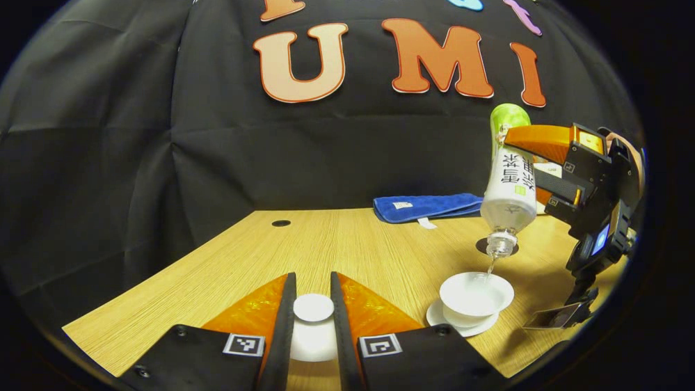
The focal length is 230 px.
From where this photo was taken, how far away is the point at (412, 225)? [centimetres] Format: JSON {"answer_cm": 58.8}
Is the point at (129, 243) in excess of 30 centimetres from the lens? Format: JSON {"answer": true}
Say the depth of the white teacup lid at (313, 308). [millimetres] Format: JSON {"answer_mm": 104}
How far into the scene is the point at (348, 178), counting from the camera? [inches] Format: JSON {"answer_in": 28.7}
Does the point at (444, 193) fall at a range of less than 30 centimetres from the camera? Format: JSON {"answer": false}
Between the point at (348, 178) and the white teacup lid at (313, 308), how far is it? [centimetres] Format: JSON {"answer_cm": 64.0}
